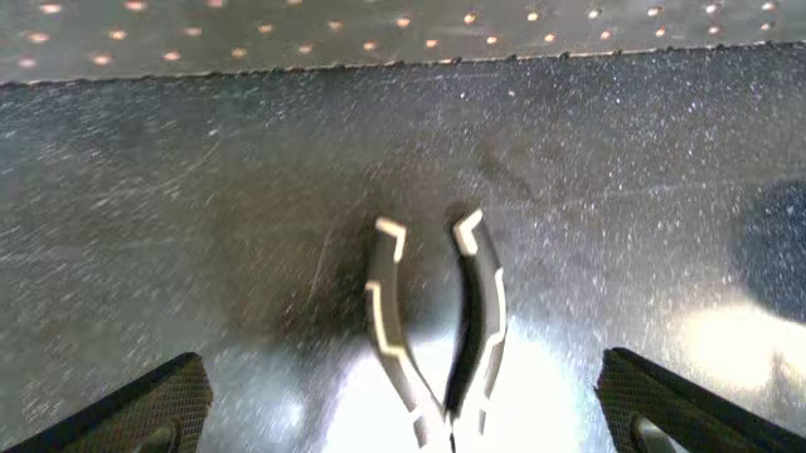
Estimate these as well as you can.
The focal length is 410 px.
(1) A crop window starts centred on the image; to move it farther from the pegboard seen at (x=68, y=38), should it slide left or right?
Solution: right
(2) For a grab at the centre of this view, which way should the robot correct to get the pegboard seen at (x=68, y=38), left or right?
Solution: left
